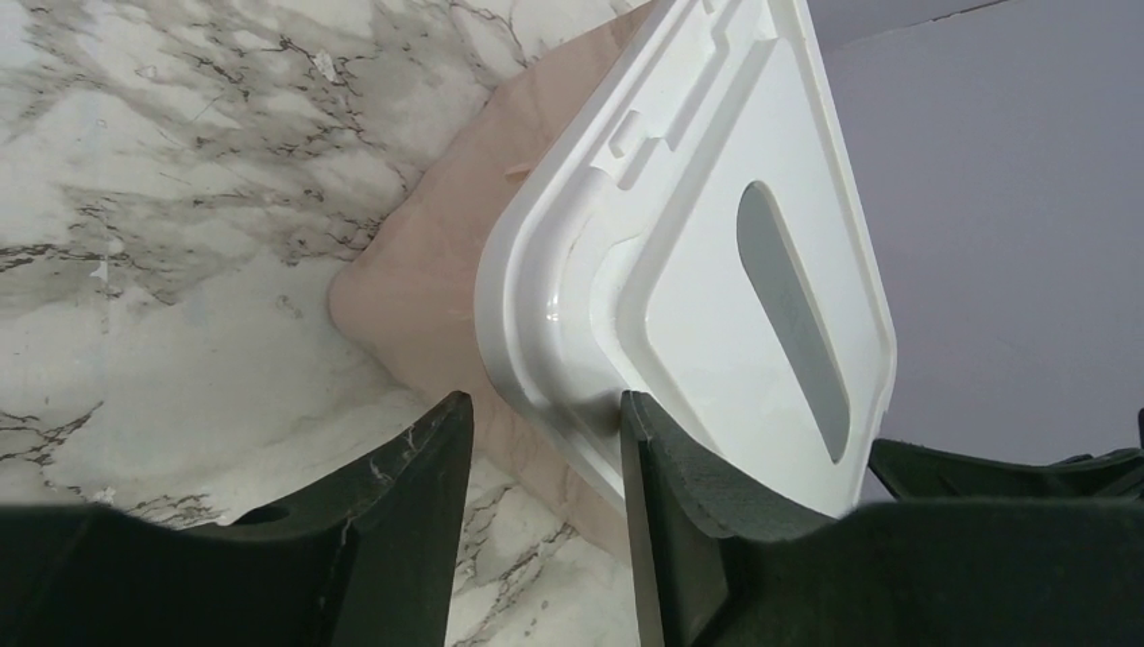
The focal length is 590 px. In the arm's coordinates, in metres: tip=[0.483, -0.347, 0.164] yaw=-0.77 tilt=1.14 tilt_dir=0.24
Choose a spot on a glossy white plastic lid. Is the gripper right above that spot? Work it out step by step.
Glossy white plastic lid: pixel (680, 283)
Going straight down, the gripper lands at: (549, 404)
Error right in the image ≈ 0.039 m
Error up in the image ≈ 0.033 m
Image right, in the arm's axes = (cos(yaw), sin(yaw)) = (cos(-0.77), sin(-0.77)) = (0.718, -0.696)
Image up, in the arm's axes = (-sin(yaw), cos(yaw)) = (0.696, 0.718)
Move = error right × image right + error up × image up = 0.039 × (0.718, -0.696) + 0.033 × (0.696, 0.718) = (0.051, -0.003) m
Goal = tip + move = (0.483, -0.347) + (0.051, -0.003) = (0.534, -0.350) m
Length of the move = √(0.051² + (-0.003)²) = 0.051 m
Lined up (within 0.02 m)? 0.051 ≥ 0.02, so no
